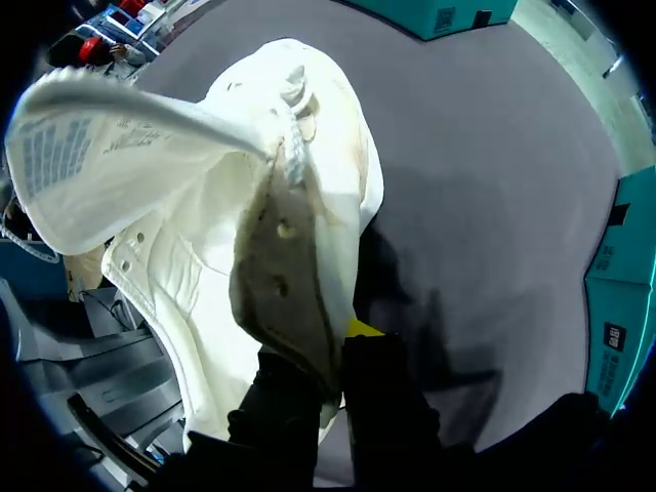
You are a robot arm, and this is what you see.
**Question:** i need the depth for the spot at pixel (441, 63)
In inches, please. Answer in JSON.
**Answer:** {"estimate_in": 7.4}

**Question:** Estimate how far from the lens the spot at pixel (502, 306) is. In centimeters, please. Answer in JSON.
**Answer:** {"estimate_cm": 16.8}

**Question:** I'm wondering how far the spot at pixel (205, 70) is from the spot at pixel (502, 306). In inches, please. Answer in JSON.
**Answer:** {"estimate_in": 22.2}

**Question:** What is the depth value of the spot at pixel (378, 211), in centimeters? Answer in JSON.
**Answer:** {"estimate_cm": 19.7}

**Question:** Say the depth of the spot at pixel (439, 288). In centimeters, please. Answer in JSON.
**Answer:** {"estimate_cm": 18.4}

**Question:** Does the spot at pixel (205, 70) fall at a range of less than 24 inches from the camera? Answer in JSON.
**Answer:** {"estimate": true}

